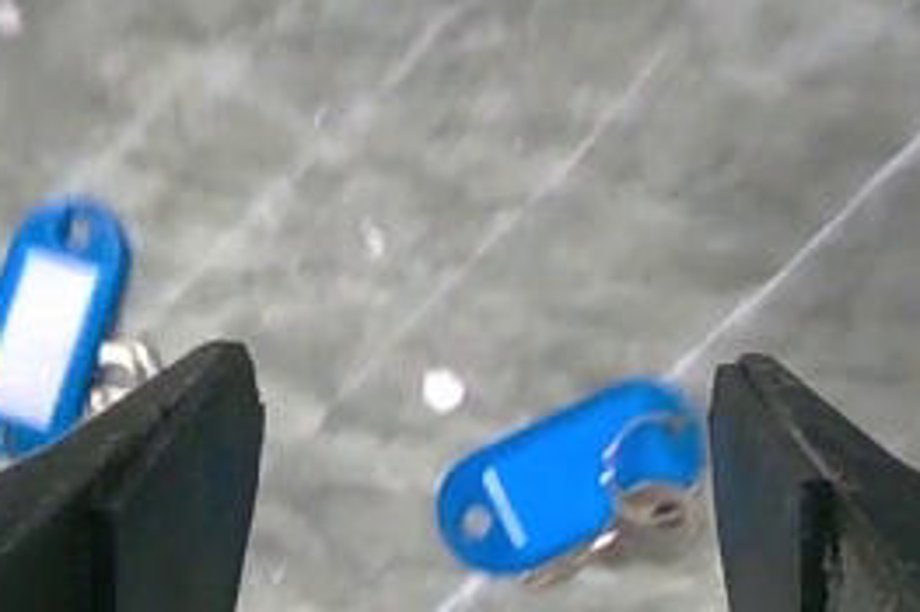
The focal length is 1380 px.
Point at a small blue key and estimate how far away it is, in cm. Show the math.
Pixel: (57, 306)
Edges: (1, 451), (91, 201)
Span in pixels = sqrt((91 - 1)^2 + (451 - 201)^2) = 266 px
True span: about 4.9 cm
Depth = focal length * true span / span in pixels = 1380 * 4.9 / 266 = 25.4 cm
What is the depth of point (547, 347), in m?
0.24
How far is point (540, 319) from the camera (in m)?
0.24
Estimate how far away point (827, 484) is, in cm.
10.0
